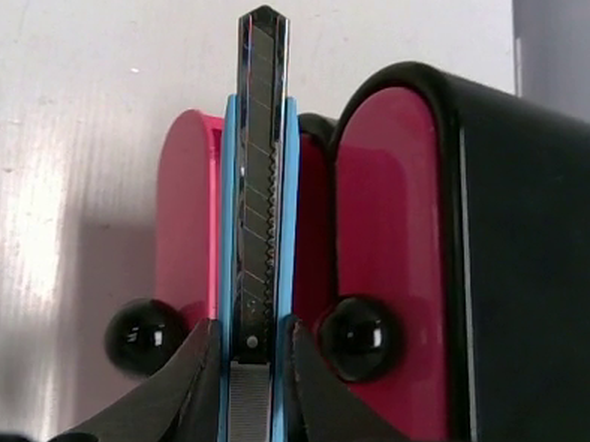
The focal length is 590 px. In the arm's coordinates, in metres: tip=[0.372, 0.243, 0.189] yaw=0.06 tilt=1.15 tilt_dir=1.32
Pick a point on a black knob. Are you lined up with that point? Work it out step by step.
Black knob: pixel (147, 331)
Where the gripper would land if lowered vertically: (148, 342)
Offset right in the image ≈ -0.001 m
Offset up in the image ≈ 0.003 m
Image right, in the arm's axes = (cos(yaw), sin(yaw)) = (cos(0.06), sin(0.06)) = (0.998, 0.060)
Image up, in the arm's axes = (-sin(yaw), cos(yaw)) = (-0.060, 0.998)
Move = offset right × image right + offset up × image up = -0.001 × (0.998, 0.060) + 0.003 × (-0.060, 0.998) = (-0.001, 0.003) m
Target = tip + move = (0.372, 0.243) + (-0.001, 0.003) = (0.371, 0.246) m
Length of the move = √((-0.001)² + 0.003²) = 0.003 m
Lined up (within 0.02 m)? 0.003 < 0.02, so yes
